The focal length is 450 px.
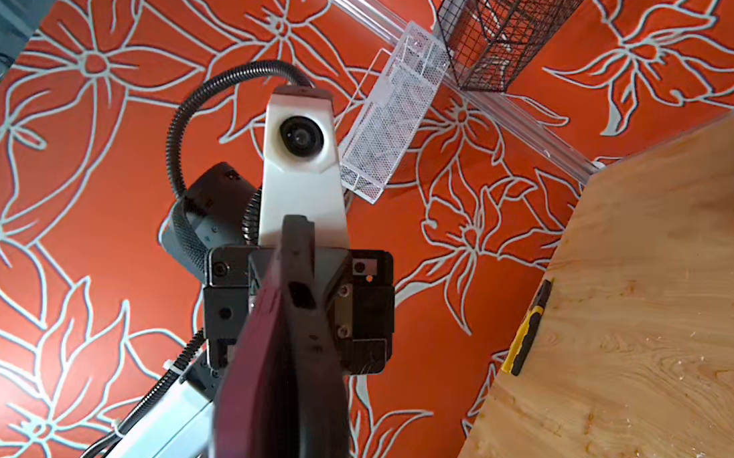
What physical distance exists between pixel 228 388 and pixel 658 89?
739 millimetres

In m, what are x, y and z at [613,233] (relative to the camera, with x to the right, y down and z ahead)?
(0.396, 0.005, 0.667)

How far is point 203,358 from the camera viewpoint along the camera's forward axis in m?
0.350

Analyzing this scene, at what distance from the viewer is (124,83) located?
0.872 meters

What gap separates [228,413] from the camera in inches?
3.62

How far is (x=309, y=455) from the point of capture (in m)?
0.092

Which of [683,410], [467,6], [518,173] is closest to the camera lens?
[683,410]

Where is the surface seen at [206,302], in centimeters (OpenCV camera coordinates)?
(-8.1, 3.8, 25.6)

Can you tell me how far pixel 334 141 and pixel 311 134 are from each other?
1.2 centimetres

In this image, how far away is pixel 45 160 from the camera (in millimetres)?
848

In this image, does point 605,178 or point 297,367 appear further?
point 605,178

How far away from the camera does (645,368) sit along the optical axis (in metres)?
0.445

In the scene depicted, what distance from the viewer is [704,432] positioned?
0.335 meters

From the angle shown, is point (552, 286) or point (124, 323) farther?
point (124, 323)

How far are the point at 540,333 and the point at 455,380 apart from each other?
8.24 inches

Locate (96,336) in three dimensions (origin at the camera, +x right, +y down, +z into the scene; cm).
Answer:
(-42.7, 17.1, 82.1)

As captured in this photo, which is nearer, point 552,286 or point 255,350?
point 255,350

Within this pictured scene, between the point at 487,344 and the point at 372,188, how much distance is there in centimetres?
36.5

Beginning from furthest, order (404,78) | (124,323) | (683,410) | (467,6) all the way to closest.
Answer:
(124,323), (404,78), (467,6), (683,410)

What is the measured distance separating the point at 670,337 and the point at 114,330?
83.3 centimetres

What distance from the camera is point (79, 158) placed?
852mm

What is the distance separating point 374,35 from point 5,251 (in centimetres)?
69.4

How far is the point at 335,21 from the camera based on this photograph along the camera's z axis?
91.9 centimetres
